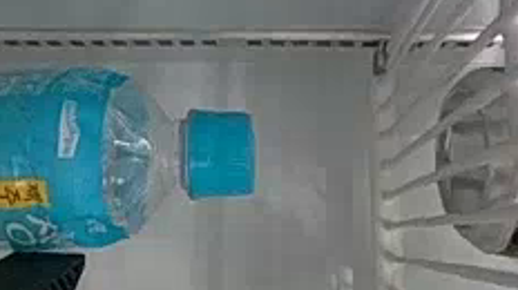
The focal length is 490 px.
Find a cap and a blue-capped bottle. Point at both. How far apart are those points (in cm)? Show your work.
Cap: pixel (219, 132), depth ≈ 15.8 cm
Blue-capped bottle: pixel (16, 161), depth ≈ 13.7 cm
Offset in the image plane ≈ 5.6 cm
Depth offset = 15.8 − 13.7 = 2.1 cm
Straight-line distance = √(offset in the image plane² + depth offset²) = √(5.6² + 2.1²) = 6.0 cm
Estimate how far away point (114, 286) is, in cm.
30.7
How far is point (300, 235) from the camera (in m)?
0.31
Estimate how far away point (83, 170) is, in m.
0.14
